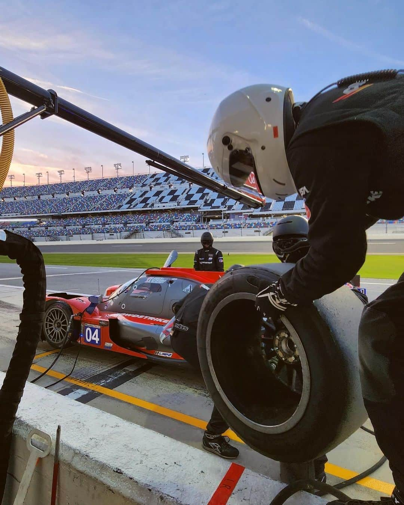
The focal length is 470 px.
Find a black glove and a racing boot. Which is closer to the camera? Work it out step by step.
Black glove: pixel (272, 301), depth: about 160.6 cm
Racing boot: pixel (219, 446), depth: about 265.9 cm
Compare the depths: 160.6 < 265.9
Closer to the camera: black glove
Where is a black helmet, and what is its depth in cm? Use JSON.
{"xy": [291, 239], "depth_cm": 279.2}
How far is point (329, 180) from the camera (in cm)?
145.2
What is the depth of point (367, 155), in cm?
144.7
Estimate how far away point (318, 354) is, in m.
1.545
